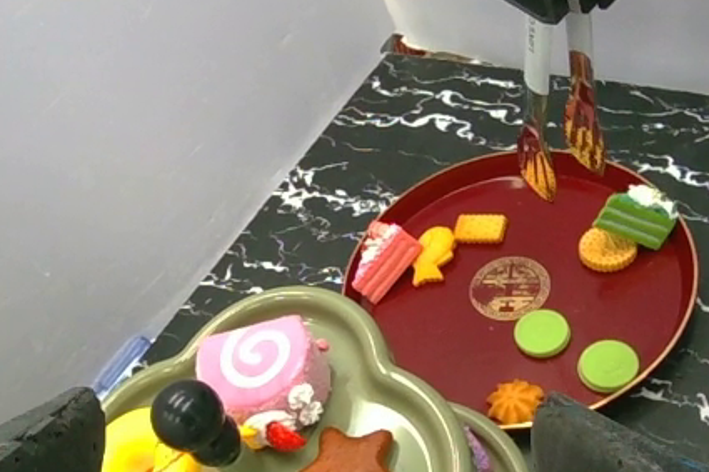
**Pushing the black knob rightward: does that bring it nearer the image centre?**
yes

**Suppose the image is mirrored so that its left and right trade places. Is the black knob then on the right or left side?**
right

